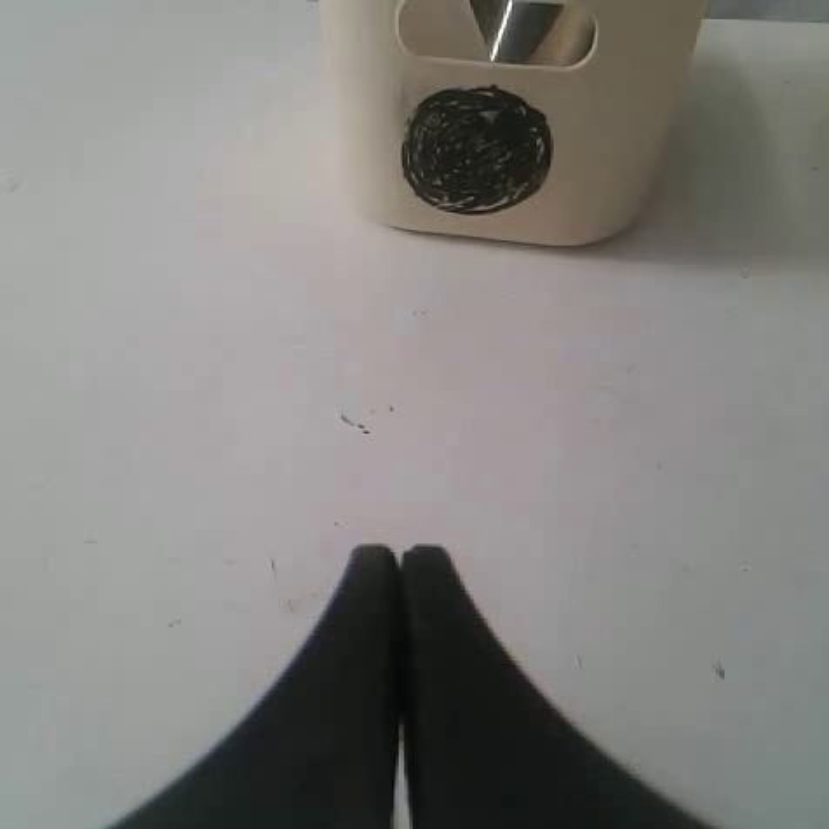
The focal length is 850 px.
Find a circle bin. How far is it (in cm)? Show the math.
Position in the image: (485, 131)
Endpoints: (340, 122), (667, 122)
Size in pixels = 667 − 340 = 327 px
Actual size ≈ 14.7 cm
Depth = focal length × actual size ÷ size in pixels = 850 × 14.7 ÷ 327 = 38.2 cm
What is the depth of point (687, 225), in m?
0.44
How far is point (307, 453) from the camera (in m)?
0.32
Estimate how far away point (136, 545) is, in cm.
28.8
